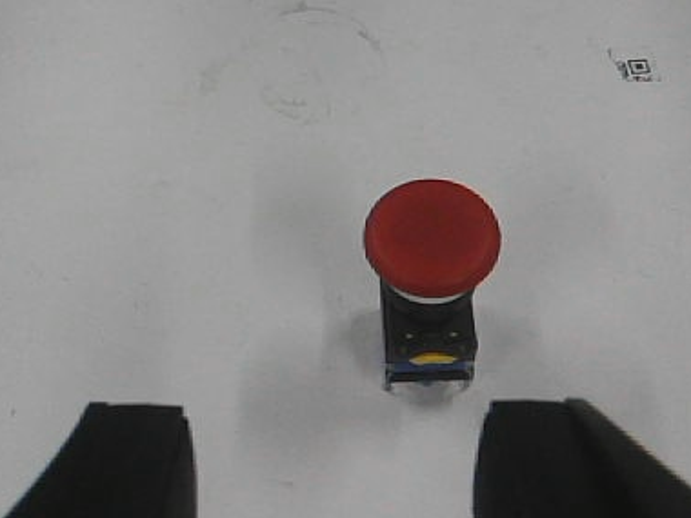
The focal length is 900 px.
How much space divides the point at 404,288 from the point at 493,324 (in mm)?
86

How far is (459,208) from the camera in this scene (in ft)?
0.83

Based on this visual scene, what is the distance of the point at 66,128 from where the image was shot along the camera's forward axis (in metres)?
0.37

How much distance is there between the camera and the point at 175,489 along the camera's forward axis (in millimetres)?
100

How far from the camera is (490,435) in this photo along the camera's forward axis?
0.357ft

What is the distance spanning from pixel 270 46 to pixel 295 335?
13.6cm

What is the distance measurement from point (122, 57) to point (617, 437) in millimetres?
325

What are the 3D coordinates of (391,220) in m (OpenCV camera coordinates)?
(0.013, -0.011, 0.253)

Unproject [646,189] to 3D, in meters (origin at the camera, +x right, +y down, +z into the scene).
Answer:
(0.116, -0.027, 0.349)

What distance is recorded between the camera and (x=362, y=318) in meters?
0.32

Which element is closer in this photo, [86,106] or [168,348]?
[168,348]

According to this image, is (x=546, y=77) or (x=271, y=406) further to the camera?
(x=546, y=77)

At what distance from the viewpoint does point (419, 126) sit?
36.5cm

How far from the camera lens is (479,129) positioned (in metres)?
0.36

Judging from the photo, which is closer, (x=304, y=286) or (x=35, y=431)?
(x=35, y=431)

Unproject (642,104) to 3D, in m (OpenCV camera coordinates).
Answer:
(0.121, -0.063, 0.369)

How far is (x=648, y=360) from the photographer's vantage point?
314 mm

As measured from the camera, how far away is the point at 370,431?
303 millimetres

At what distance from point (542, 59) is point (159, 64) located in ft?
0.53

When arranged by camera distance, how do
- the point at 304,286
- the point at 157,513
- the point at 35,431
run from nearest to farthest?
1. the point at 157,513
2. the point at 35,431
3. the point at 304,286

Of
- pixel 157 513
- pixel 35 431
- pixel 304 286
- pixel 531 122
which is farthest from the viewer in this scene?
pixel 531 122

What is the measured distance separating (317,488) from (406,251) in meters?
0.09

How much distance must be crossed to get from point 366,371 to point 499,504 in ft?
0.70
